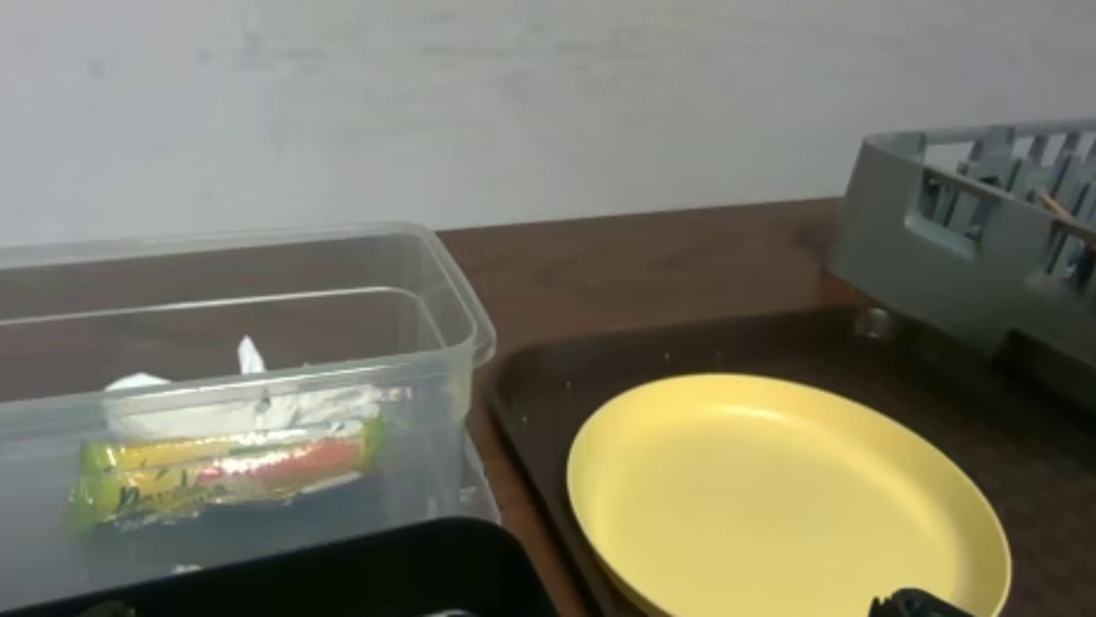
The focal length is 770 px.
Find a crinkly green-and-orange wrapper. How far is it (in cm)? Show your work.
Position in the image: (157, 480)
Endpoints: (77, 486), (370, 463)
Apparent size = sqrt((370 - 77)^2 + (486 - 463)^2) = 294 px
Physical size ≈ 9.6 cm
Depth = focal length * physical size / apparent size = 770 * 9.6 / 294 = 25.1 cm
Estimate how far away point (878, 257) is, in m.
0.56
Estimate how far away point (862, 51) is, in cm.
66.9
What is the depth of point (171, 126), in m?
0.52
